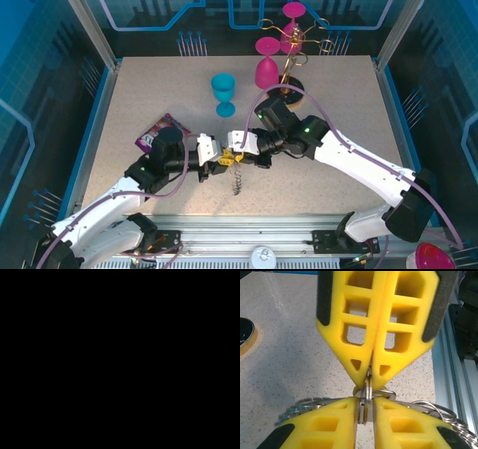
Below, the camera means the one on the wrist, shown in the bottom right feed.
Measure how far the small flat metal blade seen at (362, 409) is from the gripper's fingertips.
The small flat metal blade seen at (362, 409) lies roughly 0.003 m from the fingertips.
